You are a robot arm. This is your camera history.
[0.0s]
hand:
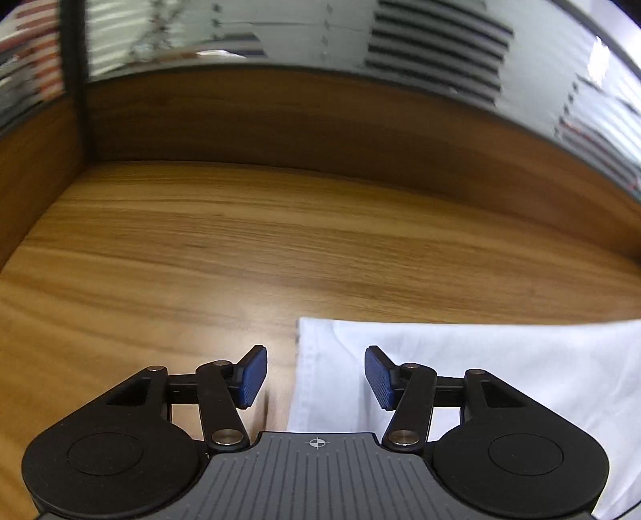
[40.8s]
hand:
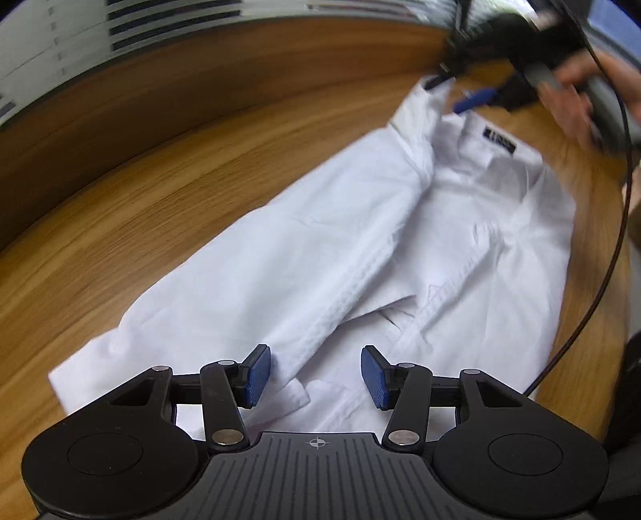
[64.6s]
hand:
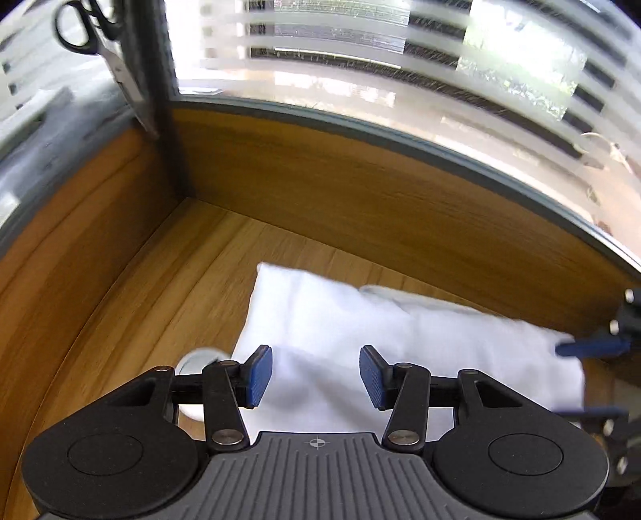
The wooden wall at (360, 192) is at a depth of 8.6 in.
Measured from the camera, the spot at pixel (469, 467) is 1.7 in away.
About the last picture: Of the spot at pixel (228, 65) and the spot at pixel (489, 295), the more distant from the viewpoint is the spot at pixel (489, 295).
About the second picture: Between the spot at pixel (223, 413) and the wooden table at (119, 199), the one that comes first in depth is the spot at pixel (223, 413).
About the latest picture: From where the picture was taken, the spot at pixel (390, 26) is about 5.4 in away.
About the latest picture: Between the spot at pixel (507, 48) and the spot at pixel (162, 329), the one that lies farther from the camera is the spot at pixel (162, 329).
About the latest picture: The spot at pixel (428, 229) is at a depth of 8.6 in.
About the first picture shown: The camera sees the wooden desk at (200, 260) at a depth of 8.7 in.
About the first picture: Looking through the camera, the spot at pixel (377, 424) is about 6.0 in away.
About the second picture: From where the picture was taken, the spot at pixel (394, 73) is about 19.1 in away.
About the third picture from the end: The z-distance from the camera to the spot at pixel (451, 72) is 9.1 in.
